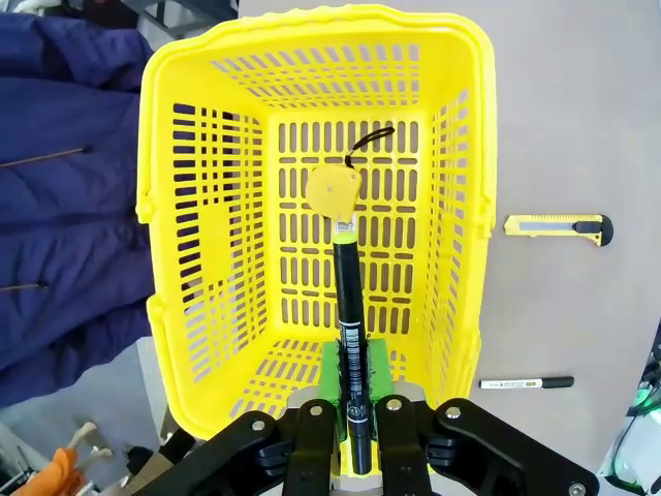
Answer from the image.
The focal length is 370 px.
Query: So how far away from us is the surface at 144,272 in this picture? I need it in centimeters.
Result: 47.9
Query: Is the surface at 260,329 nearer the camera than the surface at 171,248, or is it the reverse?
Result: surface at 171,248
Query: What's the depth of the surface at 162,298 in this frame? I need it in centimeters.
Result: 29.5
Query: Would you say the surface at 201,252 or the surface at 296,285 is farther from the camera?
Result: surface at 296,285
